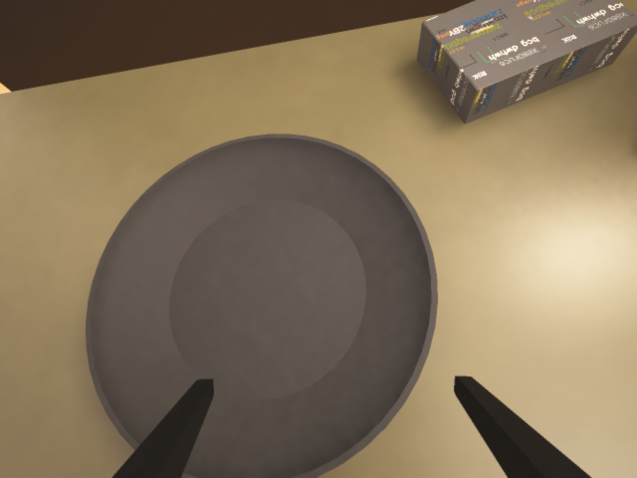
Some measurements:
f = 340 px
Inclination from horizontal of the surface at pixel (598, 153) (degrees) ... 0°
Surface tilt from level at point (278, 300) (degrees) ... 0°
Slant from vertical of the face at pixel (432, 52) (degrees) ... 0°
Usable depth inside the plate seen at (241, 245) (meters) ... 0.026 metres
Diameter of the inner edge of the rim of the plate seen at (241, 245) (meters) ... 0.213 metres
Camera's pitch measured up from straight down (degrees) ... 24°
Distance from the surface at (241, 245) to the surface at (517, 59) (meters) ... 0.235 metres
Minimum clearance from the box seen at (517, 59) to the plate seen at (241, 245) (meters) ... 0.087 metres
